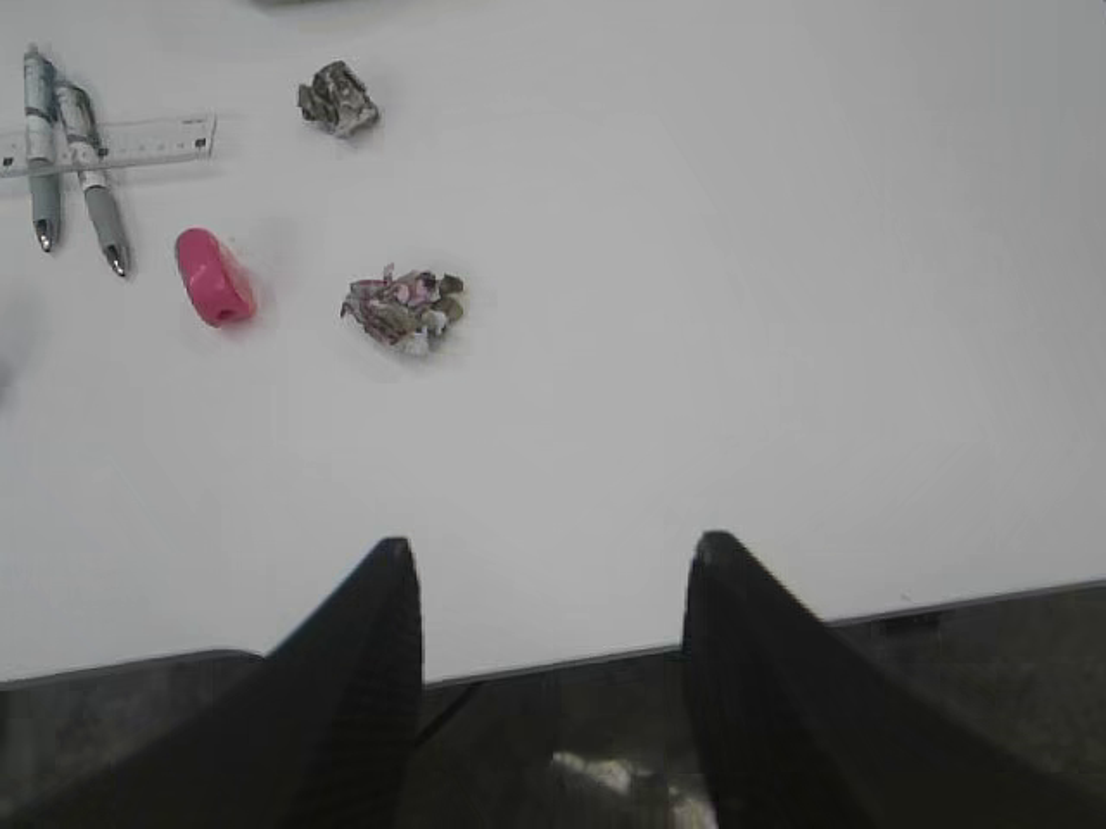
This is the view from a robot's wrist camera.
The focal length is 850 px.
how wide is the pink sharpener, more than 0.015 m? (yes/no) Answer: yes
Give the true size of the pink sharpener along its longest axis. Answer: 0.044 m
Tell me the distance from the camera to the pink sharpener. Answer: 0.361 m
